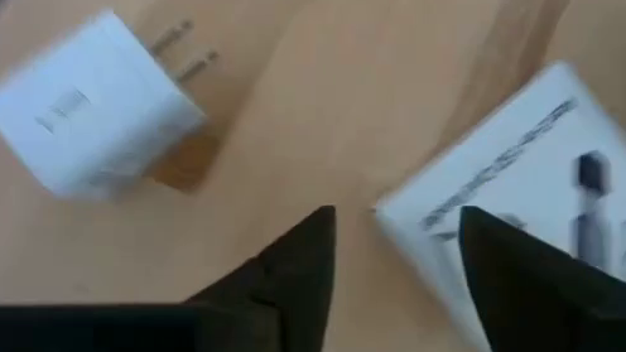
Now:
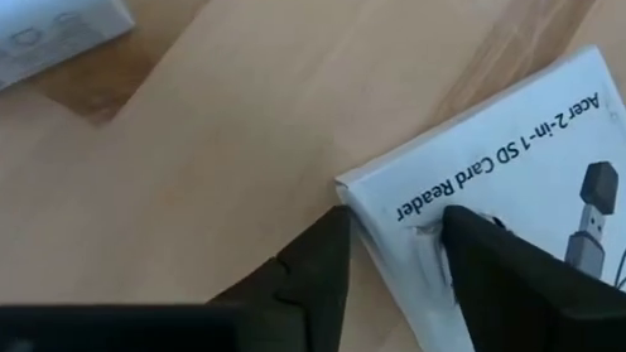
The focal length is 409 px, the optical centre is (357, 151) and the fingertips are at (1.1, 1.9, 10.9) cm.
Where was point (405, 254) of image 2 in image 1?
[433, 259]
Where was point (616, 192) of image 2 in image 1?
[610, 174]
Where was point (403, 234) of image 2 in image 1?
[429, 242]
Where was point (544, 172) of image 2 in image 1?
[539, 170]
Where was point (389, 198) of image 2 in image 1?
[414, 214]
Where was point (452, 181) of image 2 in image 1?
[464, 190]
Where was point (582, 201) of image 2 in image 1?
[577, 189]
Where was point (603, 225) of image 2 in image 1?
[604, 204]
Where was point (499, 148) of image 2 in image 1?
[497, 157]
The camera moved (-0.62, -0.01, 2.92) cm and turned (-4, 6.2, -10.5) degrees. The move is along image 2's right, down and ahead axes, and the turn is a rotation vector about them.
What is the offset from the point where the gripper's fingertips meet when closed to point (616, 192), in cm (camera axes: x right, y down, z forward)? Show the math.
Same point in image 1: (610, 174)
Lens distortion: small
Without the rotation = (610, 174) rotated by (4, -6.2, 10.5) degrees = (546, 184)
Disparity in x = 546 − 616 = -70 px
Pixels from centre = 546 − 357 = 189 px
Depth = (focal length × move right − pixels from centre × move ahead) ÷ disparity = (409 × (-0.62) − 189 × 2.92) ÷ (-70) = (-253.58 − 551.88) ÷ (-70) = -805.46 ÷ (-70) = 11.5 cm
Right of the camera = (x − centre x) × depth ÷ focal length = (616 − 357) × 11.5 ÷ 409 = 7.3 cm
Down from the camera = (y − centre y) × depth ÷ focal length = (192 − 151) × 11.5 ÷ 409 = 1.2 cm
Offset = (right, down, depth) − fingertips = (7.3, 1.2, 11.5) − (1.1, 1.9, 10.9) = (6.2, -0.7, 0.6) cm
Between the fingers? no
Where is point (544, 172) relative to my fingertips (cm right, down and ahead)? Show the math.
Same point in image 1: (539, 170)
Lens distortion: small
Without the rotation = (539, 170) rotated by (4, -6.2, 10.5) degrees = (484, 169)
Disparity in x = 484 − 544 = -60 px
Pixels from centre = 484 − 357 = 127 px
Depth = (focal length × move right − pixels from centre × move ahead) ÷ disparity = (409 × (-0.62) − 127 × 2.92) ÷ (-60) = (-253.58 − 370.84) ÷ (-60) = -624.42 ÷ (-60) = 10.4 cm
Right of the camera = (x − centre x) × depth ÷ focal length = (544 − 357) × 10.4 ÷ 409 = 4.8 cm
Down from the camera = (y − centre y) × depth ÷ focal length = (172 − 151) × 10.4 ÷ 409 = 0.5 cm
Offset = (right, down, depth) − fingertips = (4.8, 0.5, 10.4) − (1.1, 1.9, 10.9) = (3.7, -1.4, -0.5) cm
Between the fingers? maybe
